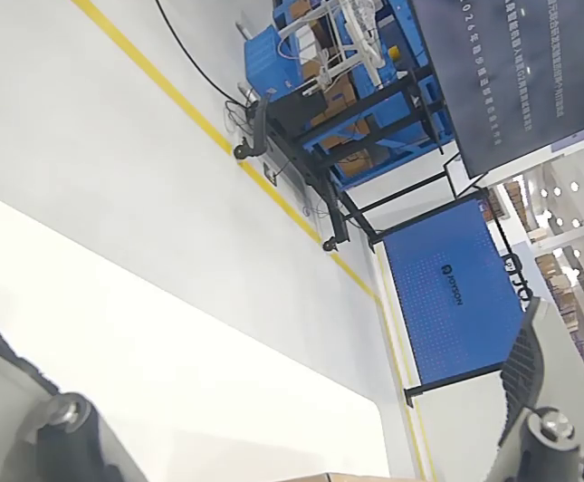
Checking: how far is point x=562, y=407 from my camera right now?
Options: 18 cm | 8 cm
8 cm

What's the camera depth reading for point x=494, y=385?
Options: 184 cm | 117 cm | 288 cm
288 cm

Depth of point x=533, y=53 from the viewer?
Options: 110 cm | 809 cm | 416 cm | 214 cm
214 cm

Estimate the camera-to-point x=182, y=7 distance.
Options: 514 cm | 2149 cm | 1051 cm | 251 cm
251 cm

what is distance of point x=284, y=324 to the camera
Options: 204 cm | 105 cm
204 cm

